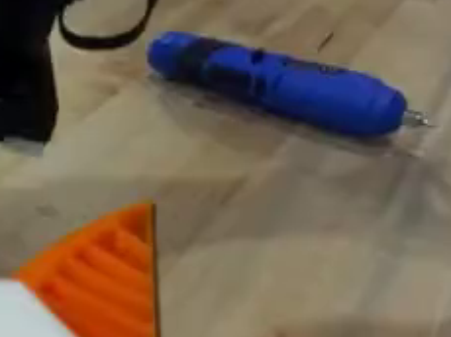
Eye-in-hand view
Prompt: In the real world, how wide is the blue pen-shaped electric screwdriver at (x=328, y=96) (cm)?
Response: Roughly 4.3 cm.

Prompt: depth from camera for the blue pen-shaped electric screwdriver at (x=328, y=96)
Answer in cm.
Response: It's 52.7 cm away.

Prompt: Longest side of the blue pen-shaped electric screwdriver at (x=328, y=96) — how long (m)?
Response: About 0.231 m, I think.

